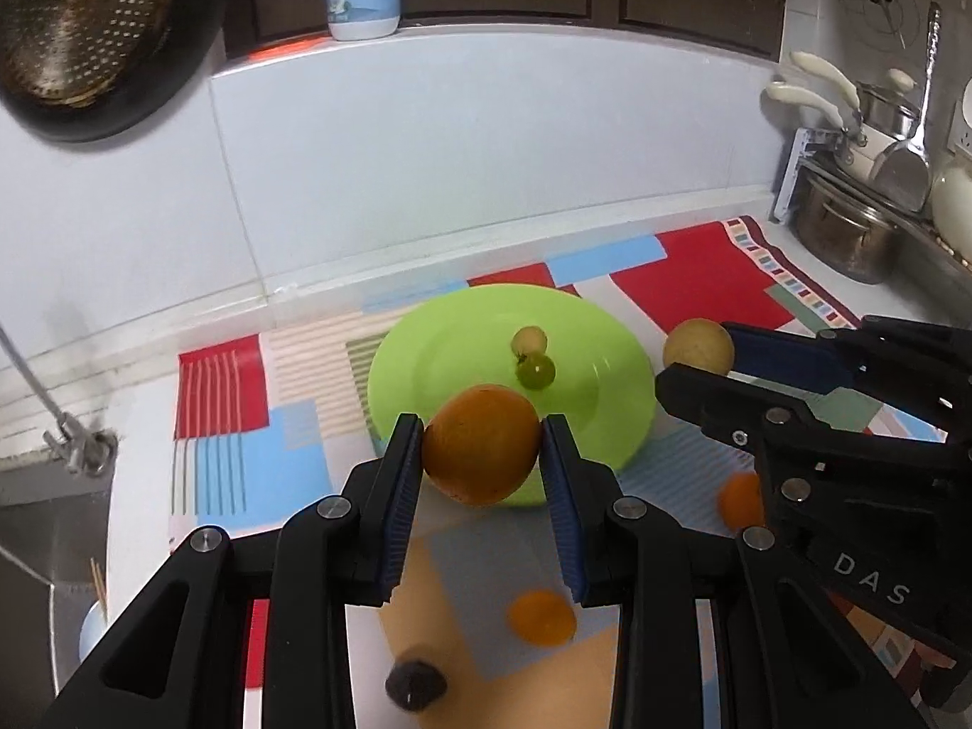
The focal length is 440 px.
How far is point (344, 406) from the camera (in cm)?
33.0
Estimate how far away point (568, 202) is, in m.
0.45
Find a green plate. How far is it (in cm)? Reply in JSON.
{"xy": [452, 344], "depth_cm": 37.0}
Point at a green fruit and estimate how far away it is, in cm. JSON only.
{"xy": [535, 366], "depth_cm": 32.8}
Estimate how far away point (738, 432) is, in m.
0.10
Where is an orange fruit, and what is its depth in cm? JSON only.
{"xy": [484, 437], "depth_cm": 11.0}
